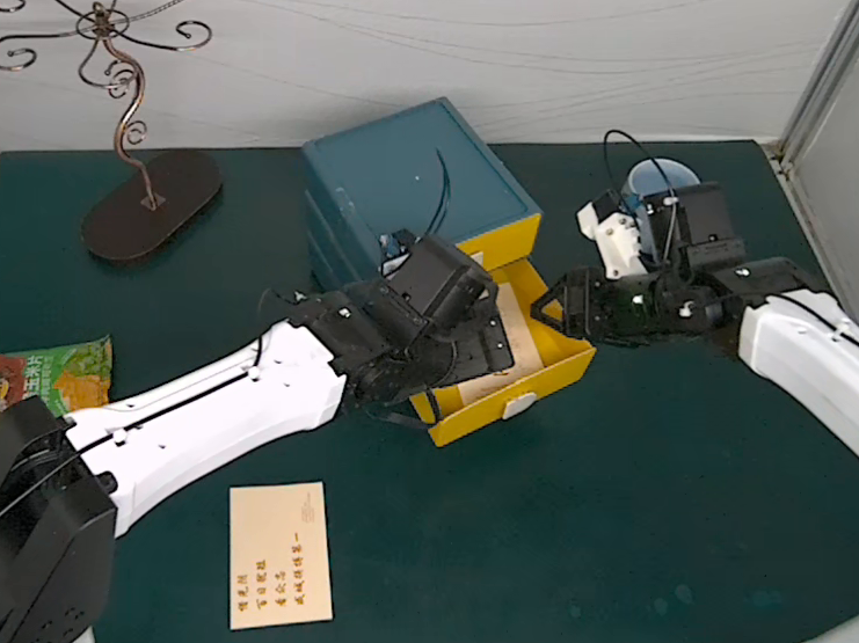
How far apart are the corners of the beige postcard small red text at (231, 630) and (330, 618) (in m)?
0.098
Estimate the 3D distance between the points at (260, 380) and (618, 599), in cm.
51.4
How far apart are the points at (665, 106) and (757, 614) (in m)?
0.679
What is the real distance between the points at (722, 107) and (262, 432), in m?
0.949
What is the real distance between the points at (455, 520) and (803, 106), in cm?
77.9
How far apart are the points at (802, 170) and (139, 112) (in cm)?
96.5
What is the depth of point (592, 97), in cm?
121.4
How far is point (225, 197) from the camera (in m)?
1.189
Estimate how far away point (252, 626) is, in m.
0.820
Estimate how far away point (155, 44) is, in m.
0.897
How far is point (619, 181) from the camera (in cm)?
111.1
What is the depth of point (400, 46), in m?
1.152
